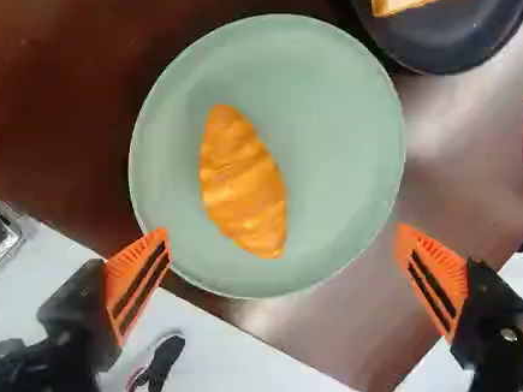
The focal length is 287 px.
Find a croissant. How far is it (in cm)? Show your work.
Position in the image: (244, 181)
Edge pixels: (241, 113), (241, 248)
Size in the image = 248 - 113 = 135 px
True size ≈ 11.0 cm
Depth = focal length × true size / size in the image = 287 × 11.0 / 135 = 23.4 cm
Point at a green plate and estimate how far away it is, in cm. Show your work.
Position in the image: (338, 156)
Edge pixels: (266, 15), (266, 297)
Size in the image = 297 - 15 = 282 px
True size ≈ 25.1 cm
Depth = focal length × true size / size in the image = 287 × 25.1 / 282 = 25.5 cm
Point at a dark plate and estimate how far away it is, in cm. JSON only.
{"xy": [452, 42], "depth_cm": 29.4}
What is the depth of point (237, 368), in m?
1.311
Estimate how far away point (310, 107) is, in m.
0.257
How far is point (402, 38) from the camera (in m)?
0.272
